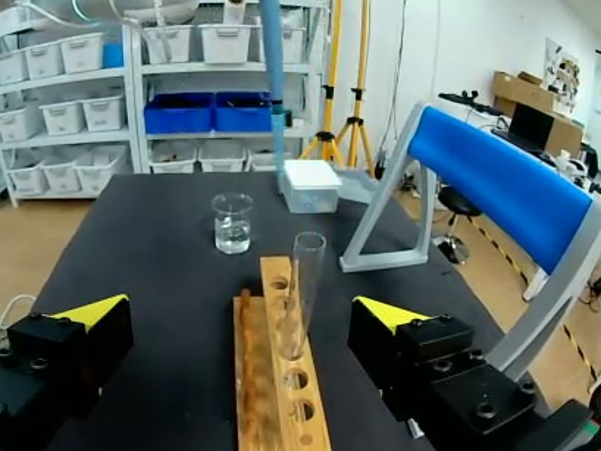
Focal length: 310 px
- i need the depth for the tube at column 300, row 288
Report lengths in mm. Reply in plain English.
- The tube at column 300, row 288 appears at a camera distance of 211 mm.
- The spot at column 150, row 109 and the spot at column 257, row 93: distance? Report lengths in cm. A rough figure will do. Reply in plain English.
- The vector from the spot at column 150, row 109 to the spot at column 257, row 93 has a length of 87 cm.
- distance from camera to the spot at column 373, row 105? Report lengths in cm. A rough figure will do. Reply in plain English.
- The estimated depth of the spot at column 373, row 105 from the camera is 246 cm.
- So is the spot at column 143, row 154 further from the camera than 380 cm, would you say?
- no
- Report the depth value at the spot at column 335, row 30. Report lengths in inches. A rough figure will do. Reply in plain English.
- In camera coordinates, the spot at column 335, row 30 has a depth of 60 in.
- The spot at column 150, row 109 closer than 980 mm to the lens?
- no
